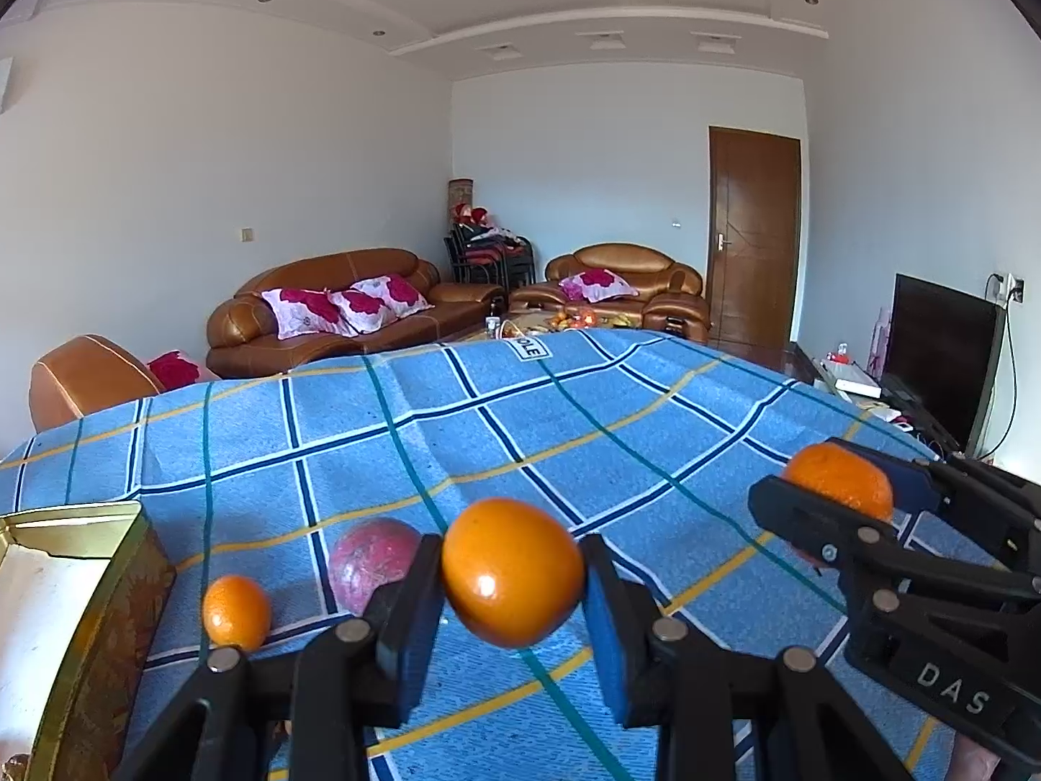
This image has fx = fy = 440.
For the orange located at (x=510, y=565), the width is 3.5 cm.
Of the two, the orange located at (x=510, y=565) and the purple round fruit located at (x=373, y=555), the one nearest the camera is the orange.
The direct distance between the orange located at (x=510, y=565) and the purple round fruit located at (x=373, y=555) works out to 10.9 cm.
